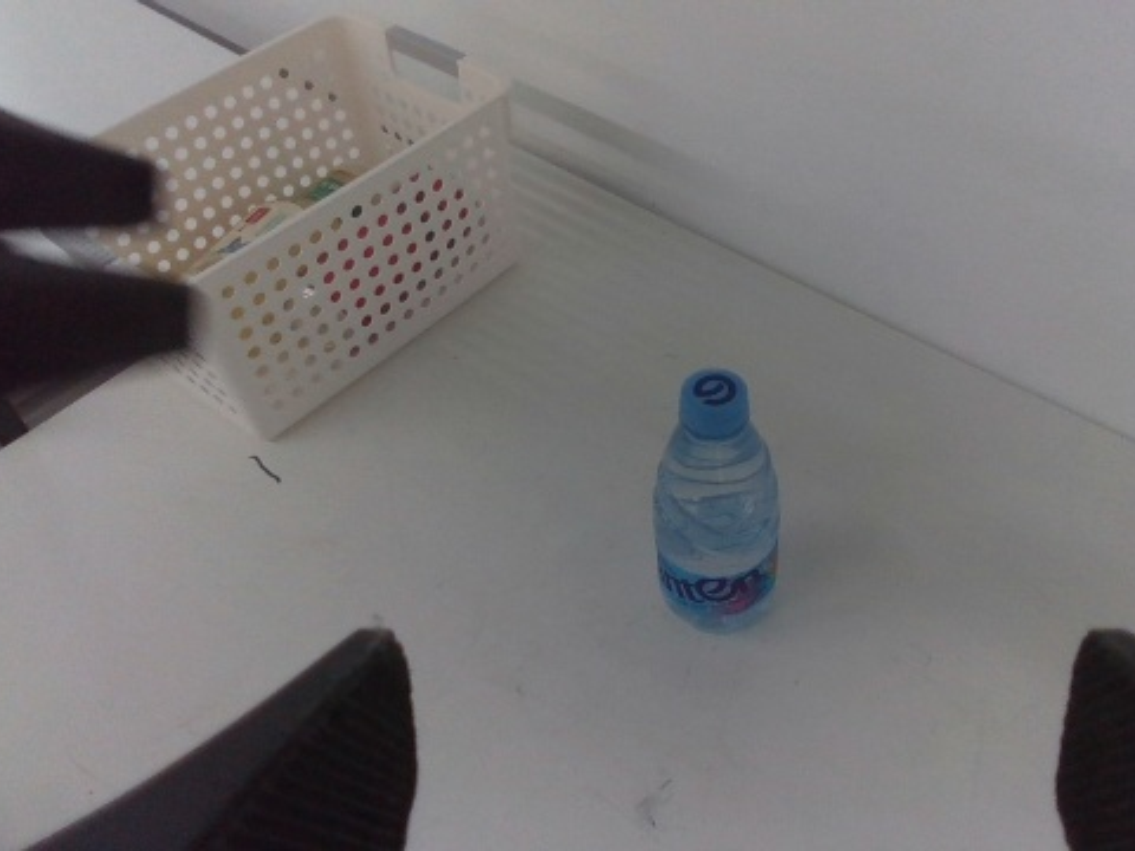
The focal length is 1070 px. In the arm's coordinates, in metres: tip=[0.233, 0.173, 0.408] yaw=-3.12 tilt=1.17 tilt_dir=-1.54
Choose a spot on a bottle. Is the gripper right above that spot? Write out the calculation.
Bottle: pixel (715, 483)
Spot straight below the gripper: below the image
Error right in the image ≈ 0.004 m
Error up in the image ≈ 0.287 m
Image right, in the arm's axes = (cos(yaw), sin(yaw)) = (cos(-3.12), sin(-3.12)) = (-1.000, -0.022)
Image up, in the arm's axes = (-sin(yaw), cos(yaw)) = (0.022, -1.000)
Move = error right × image right + error up × image up = 0.004 × (-1.000, -0.022) + 0.287 × (0.022, -1.000) = (0.002, -0.287) m
Target = tip + move = (0.233, 0.173) + (0.002, -0.287) = (0.235, -0.114) m
Distance to move = √(0.002² + (-0.287)²) = 0.287 m
Lined up (within 0.02 m)? 0.287 ≥ 0.02, so no
